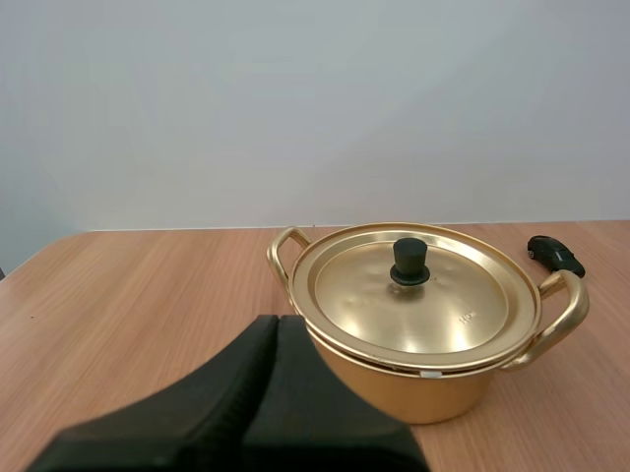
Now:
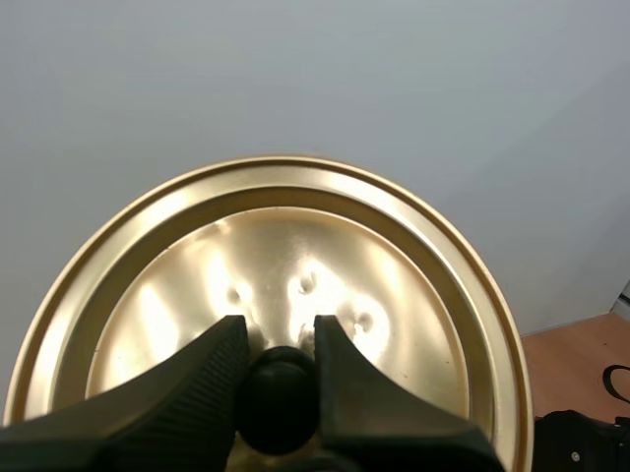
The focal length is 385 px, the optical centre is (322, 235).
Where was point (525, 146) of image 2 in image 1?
out of view
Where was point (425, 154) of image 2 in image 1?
out of view
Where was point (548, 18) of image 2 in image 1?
out of view
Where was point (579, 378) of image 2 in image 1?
out of view
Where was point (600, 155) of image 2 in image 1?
out of view
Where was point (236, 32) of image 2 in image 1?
out of view
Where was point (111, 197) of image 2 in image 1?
out of view
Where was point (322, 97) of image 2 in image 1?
out of view
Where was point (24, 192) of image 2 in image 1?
out of view
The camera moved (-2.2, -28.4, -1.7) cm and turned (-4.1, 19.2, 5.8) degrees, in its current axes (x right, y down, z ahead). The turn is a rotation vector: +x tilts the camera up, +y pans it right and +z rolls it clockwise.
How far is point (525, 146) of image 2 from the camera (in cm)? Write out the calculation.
Same point in image 1: out of view, so can't triangulate
Depth ≈ 42.0 cm
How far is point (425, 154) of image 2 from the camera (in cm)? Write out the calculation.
Same point in image 1: out of view, so can't triangulate
Depth ≈ 38.0 cm
